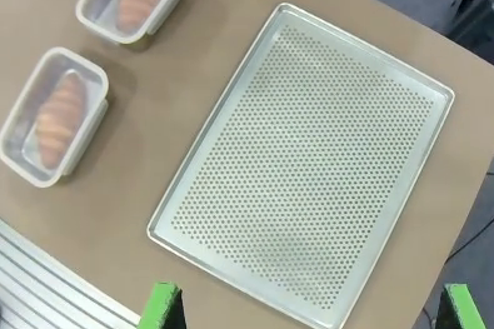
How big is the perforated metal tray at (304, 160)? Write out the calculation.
Actual size ≈ 41.2 cm
Edge pixels: (238, 289), (369, 43)
Apparent size = √((369 - 238)² + (289 - 43)²) = 279 px
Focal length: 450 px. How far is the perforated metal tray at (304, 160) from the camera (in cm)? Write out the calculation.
Depth = focal length × actual size / apparent size = 450 × 41.2 / 279 = 66.5 cm
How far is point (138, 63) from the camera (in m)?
0.653
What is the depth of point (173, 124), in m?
0.643
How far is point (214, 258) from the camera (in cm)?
61.8
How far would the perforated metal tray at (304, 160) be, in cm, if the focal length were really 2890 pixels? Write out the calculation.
Depth = focal length × actual size / apparent size = 2890 × 41.2 / 279 = 426.8 cm
